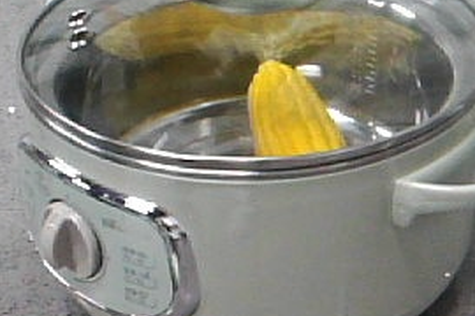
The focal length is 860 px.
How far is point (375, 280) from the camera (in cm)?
40.6
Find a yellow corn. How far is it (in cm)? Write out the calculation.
Position in the image: (294, 111)
Opposite edges: (250, 112), (325, 102)
Size in pixels = √((325 - 250)² + (112 - 102)²) = 76 px
Physical size ≈ 4.3 cm
Depth = focal length · physical size / size in pixels = 860 · 4.3 / 76 = 48.7 cm
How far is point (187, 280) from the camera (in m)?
0.386
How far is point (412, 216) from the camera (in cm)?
38.2
